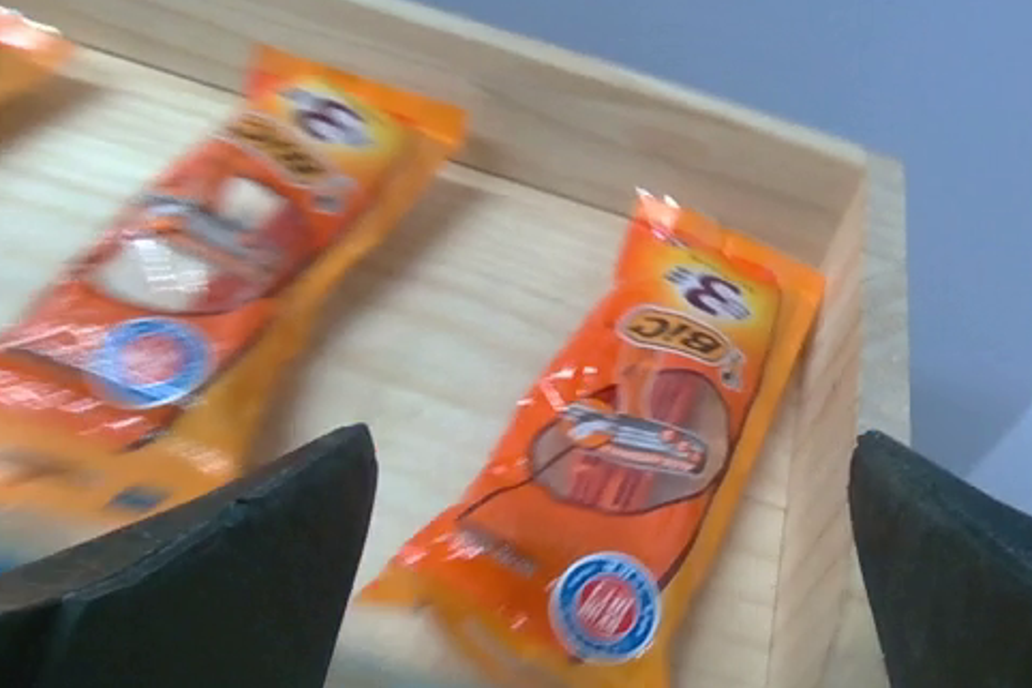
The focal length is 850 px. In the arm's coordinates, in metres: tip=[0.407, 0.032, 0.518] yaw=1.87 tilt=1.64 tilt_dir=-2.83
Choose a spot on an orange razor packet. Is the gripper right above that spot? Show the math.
Orange razor packet: pixel (564, 573)
Going straight down, the gripper lands at: (553, 615)
Offset right in the image: about 0.001 m
Offset up in the image: about 0.009 m
Image right, in the arm's axes = (cos(yaw), sin(yaw)) = (cos(1.87), sin(1.87)) = (-0.295, 0.956)
Image up, in the arm's axes = (-sin(yaw), cos(yaw)) = (-0.956, -0.295)
Move = offset right * image right + offset up * image up = 0.001 * (-0.295, 0.956) + 0.009 * (-0.956, -0.295) = (-0.009, -0.002) m
New position = tip + move = (0.407, 0.032) + (-0.009, -0.002) = (0.398, 0.030) m
Distance to move = sqrt((-0.009)^2 + (-0.002)^2) = 0.009 m
Lined up (within 0.02 m)? 0.009 < 0.02, so yes
